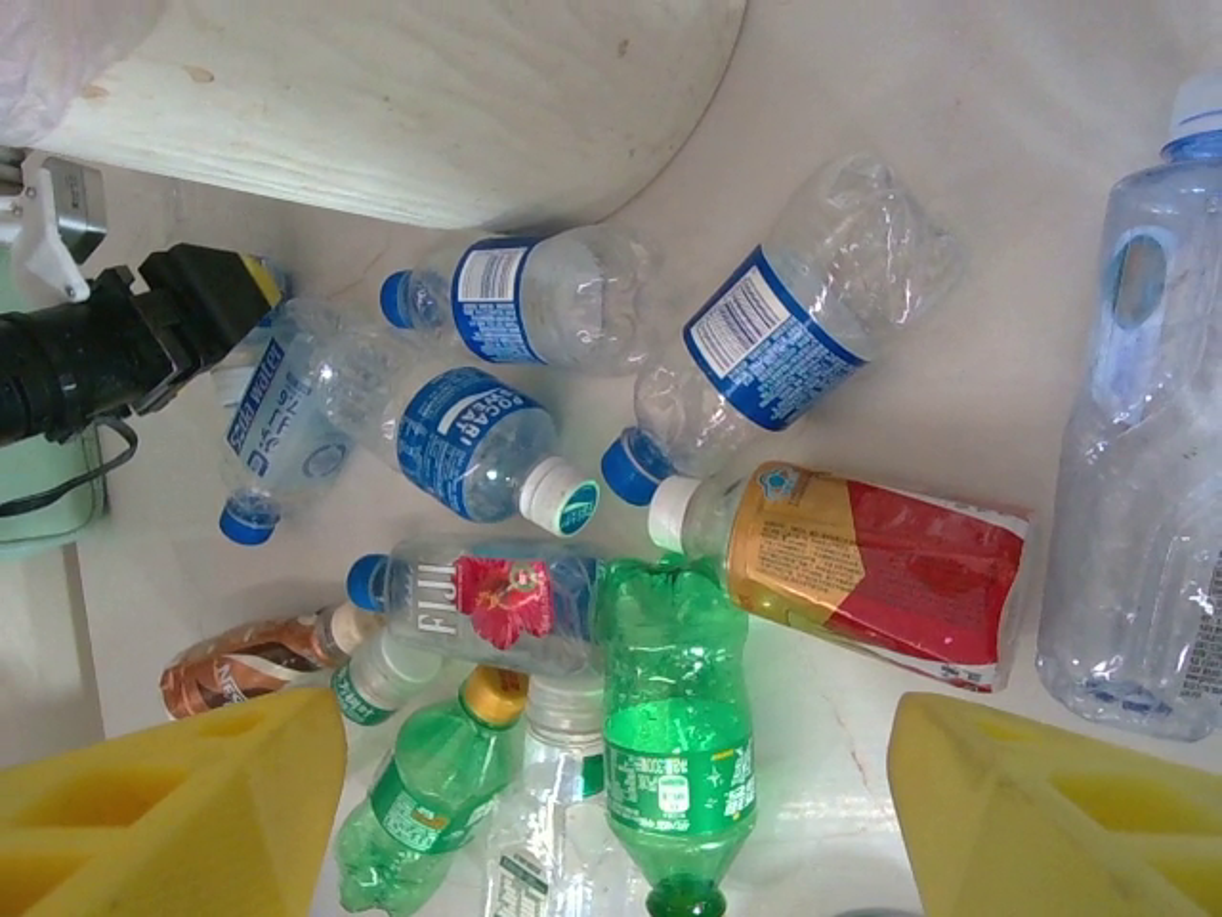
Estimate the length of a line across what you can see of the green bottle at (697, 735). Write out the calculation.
Actual size ≈ 5.6 cm
Edges: (606, 739), (751, 734)
Size in the image = √((751 - 606)² + (739 - 734)²) = 145 px
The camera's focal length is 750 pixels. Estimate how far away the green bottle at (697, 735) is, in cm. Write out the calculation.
Distance from the camera = focal length · actual size / size in the image = 750 · 5.6 / 145 = 29.0 cm
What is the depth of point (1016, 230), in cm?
25.9
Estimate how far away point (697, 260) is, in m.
0.328
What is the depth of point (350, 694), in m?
0.397
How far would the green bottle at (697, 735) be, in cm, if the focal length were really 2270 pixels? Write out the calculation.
Distance from the camera = focal length · actual size / size in the image = 2270 · 5.6 / 145 = 87.7 cm
